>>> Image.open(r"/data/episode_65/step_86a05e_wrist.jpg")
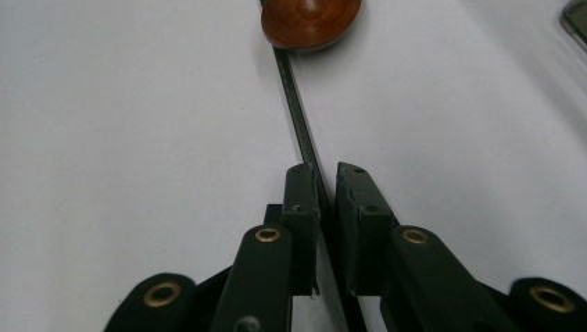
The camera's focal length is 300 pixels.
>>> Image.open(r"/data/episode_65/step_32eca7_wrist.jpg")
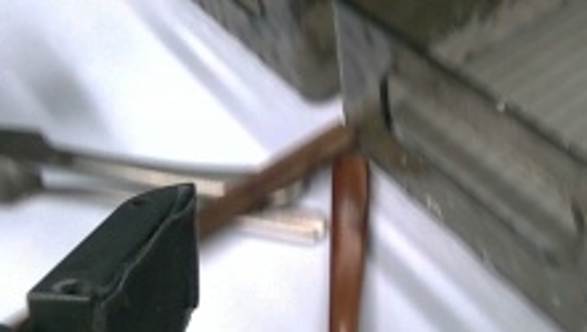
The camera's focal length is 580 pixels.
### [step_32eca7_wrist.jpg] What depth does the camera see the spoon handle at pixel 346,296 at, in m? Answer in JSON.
{"value_m": 0.195}

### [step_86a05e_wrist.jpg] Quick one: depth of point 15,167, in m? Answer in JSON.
{"value_m": 0.123}

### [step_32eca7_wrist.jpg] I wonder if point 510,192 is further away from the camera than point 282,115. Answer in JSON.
{"value": false}

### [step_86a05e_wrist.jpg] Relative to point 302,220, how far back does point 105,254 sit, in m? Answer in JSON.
{"value_m": 0.039}

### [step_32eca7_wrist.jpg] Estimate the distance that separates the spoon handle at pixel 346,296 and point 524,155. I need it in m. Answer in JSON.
{"value_m": 0.077}

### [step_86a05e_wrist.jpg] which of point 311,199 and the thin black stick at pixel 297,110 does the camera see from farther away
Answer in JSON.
{"value": "thin black stick at pixel 297,110"}

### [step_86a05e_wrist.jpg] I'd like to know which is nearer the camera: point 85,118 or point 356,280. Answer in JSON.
{"value": "point 356,280"}

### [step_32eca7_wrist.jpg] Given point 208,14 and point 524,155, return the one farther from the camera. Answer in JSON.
{"value": "point 208,14"}

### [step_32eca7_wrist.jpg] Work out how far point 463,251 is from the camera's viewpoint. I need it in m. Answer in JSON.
{"value_m": 0.209}

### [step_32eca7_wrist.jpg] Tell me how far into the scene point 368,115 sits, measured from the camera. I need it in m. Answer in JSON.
{"value_m": 0.223}

